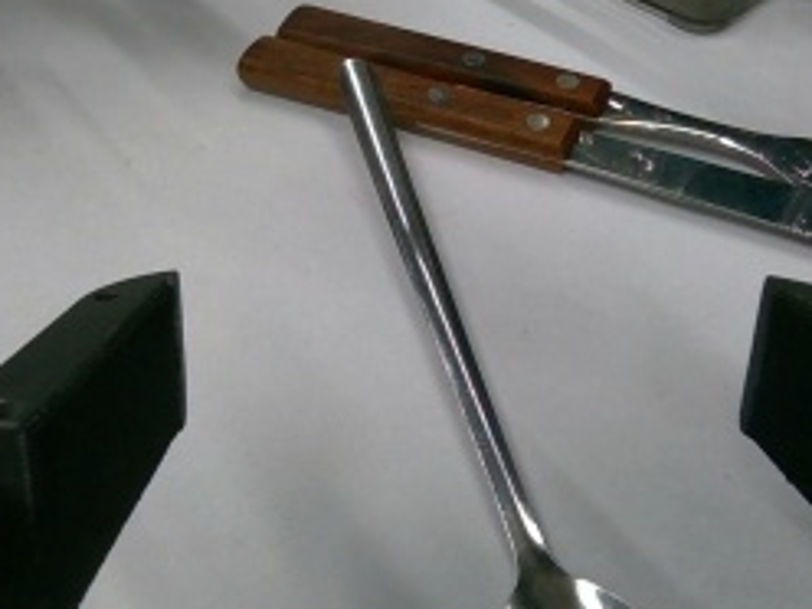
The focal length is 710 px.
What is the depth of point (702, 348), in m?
0.14
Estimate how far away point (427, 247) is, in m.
0.16
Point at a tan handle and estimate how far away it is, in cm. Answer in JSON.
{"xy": [404, 50], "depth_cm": 19.8}
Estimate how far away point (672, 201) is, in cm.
16.9
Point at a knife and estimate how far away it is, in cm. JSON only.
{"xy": [525, 132], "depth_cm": 17.6}
